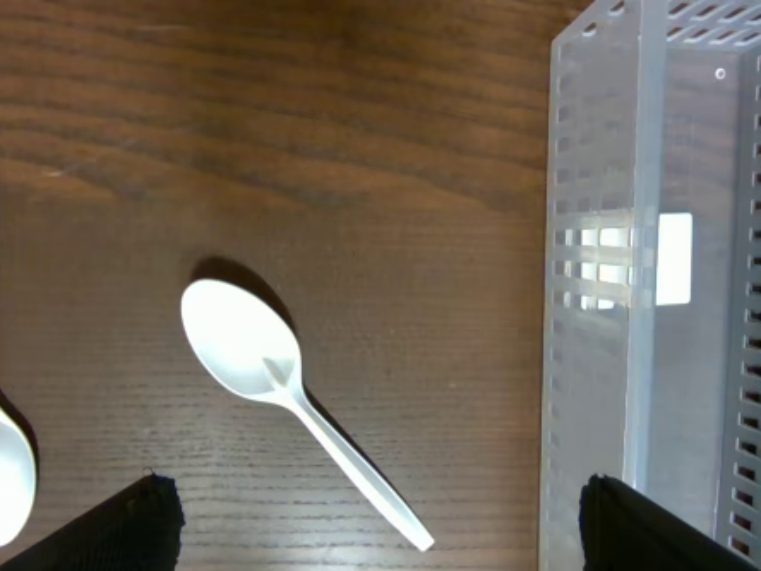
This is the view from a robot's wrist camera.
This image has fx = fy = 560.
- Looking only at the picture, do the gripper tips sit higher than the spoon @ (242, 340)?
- no
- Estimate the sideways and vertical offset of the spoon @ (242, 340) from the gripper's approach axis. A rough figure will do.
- 6 centimetres to the left, 4 centimetres down
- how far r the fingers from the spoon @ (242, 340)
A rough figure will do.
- approx. 16 centimetres
